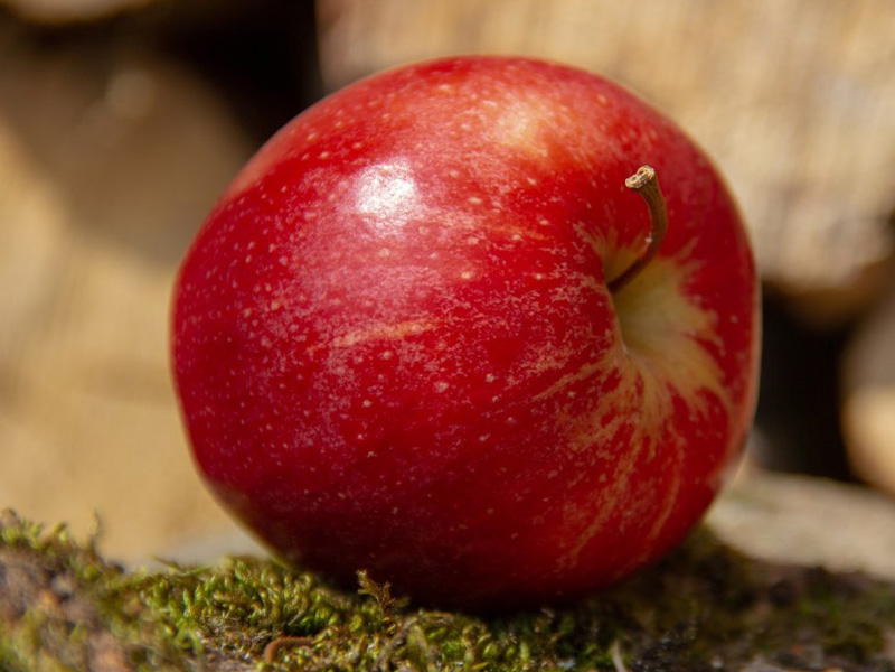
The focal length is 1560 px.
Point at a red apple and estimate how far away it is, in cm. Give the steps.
Position in the image: (469, 335)
Endpoints: (178, 362), (755, 308)
Size in the image = sqrt((755 - 178)^2 + (362 - 308)^2) = 580 px
Physical size: about 7.4 cm
Depth = focal length * physical size / size in the image = 1560 * 7.4 / 580 = 19.9 cm
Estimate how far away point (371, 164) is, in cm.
19.9
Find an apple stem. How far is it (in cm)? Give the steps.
Position in the image: (657, 221)
Endpoints: (621, 288), (655, 170)
Size in the image = sqrt((655 - 621)^2 + (288 - 170)^2) = 123 px
Physical size: about 1.6 cm
Depth = focal length * physical size / size in the image = 1560 * 1.6 / 123 = 20.3 cm
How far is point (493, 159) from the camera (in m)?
0.197
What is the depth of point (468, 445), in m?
0.191
